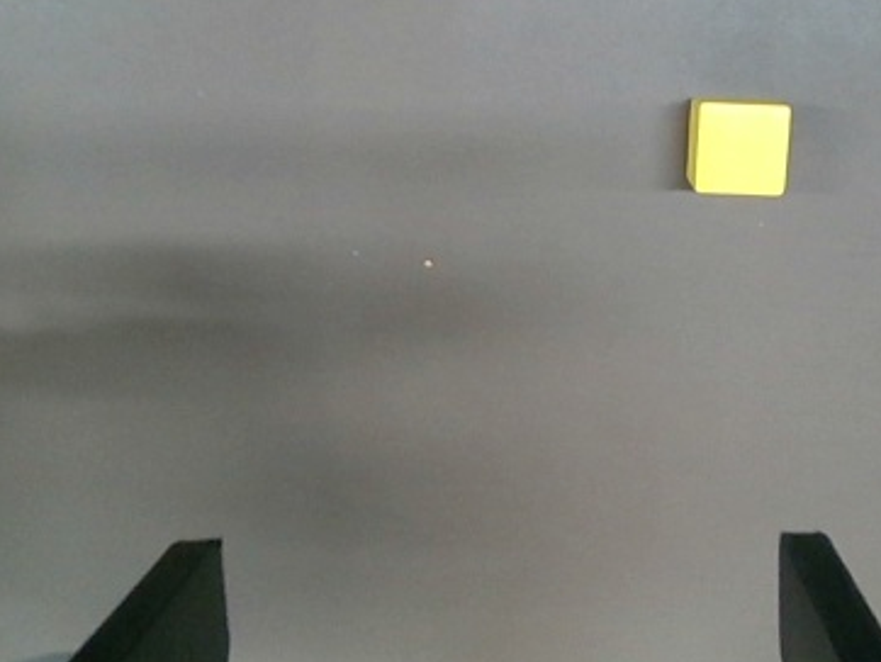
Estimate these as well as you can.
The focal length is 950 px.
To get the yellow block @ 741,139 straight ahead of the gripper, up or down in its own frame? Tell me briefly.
It's up in the gripper's frame.
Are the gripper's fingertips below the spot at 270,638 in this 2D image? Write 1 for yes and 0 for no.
0.
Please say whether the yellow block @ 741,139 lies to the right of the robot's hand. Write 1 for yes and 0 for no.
1
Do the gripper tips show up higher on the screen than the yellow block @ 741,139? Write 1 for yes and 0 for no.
0.
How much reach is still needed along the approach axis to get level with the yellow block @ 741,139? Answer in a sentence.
Along the gripper's pointing direction, the yellow block @ 741,139 lies ahead of the fingertips by 355 mm.
